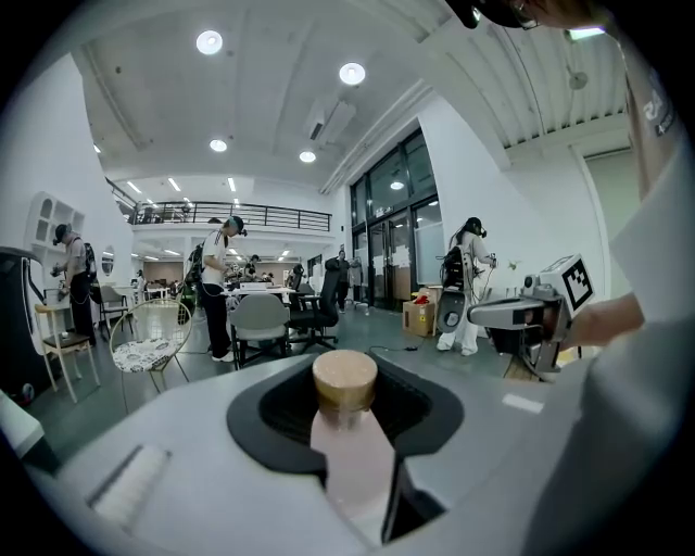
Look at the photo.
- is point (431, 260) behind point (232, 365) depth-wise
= Yes.
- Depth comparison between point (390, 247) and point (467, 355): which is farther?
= point (390, 247)
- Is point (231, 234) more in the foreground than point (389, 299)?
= Yes.
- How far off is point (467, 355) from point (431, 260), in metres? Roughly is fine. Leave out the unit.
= 2.2
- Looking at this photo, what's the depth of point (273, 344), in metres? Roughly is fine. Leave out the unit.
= 1.8
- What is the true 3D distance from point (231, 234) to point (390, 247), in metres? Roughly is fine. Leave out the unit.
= 3.7
